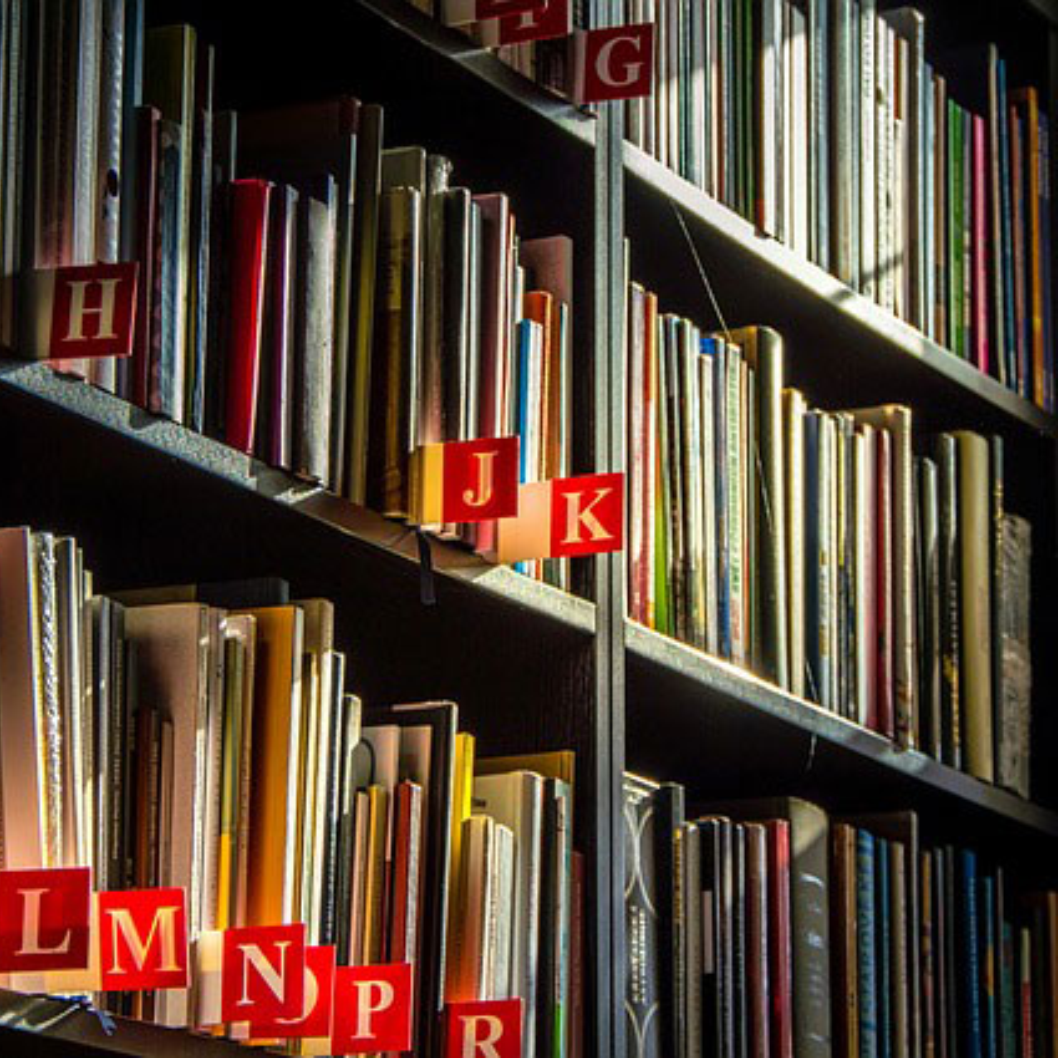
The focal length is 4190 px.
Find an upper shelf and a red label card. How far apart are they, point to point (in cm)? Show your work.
Upper shelf: pixel (217, 459), depth ≈ 227.2 cm
Red label card: pixel (43, 919), depth ≈ 203.5 cm
Gap across the image ≈ 24.2 cm
Depth gap = 227.2 − 203.5 = 23.7 cm
Distance = √(gap across the image² + depth gap²) = √(24.2² + 23.7²) = 33.9 cm
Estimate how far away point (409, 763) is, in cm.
241.9
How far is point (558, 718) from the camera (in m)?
2.588
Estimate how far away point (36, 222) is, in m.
2.180
